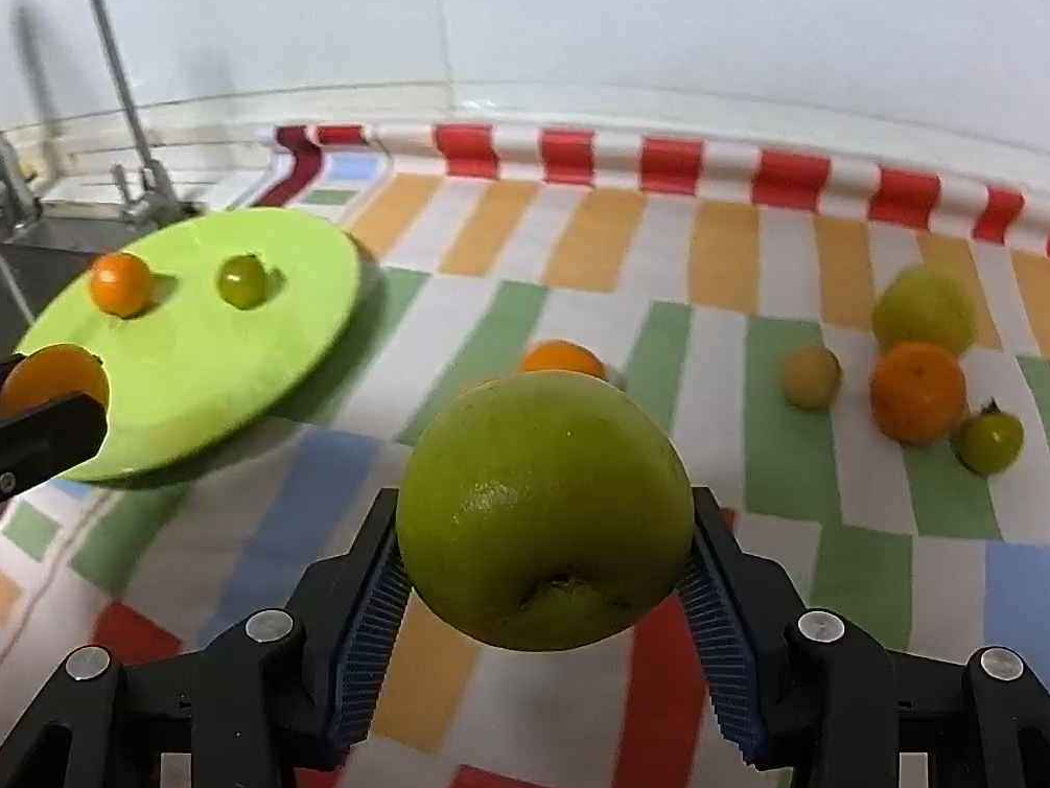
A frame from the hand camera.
> Where is the large green apple vertically in the frame compared to the green fruit at (x=924, y=308), up or down?
down
> The tan fruit at (x=809, y=376) is where the large green apple has to end up. Which way does it move, left or right?
right
> If the tan fruit at (x=809, y=376) stays put, does the large green apple need a nudge closer to the camera or farther from the camera to meet it?
farther
> Horizontal position check: is the green fruit at (x=924, y=308) right or left of the large green apple in the image?
right
> The large green apple narrower than 2 centimetres?
nope
> To reach where the green fruit at (x=924, y=308) sits, must the large green apple move closer to the camera or farther from the camera?
farther
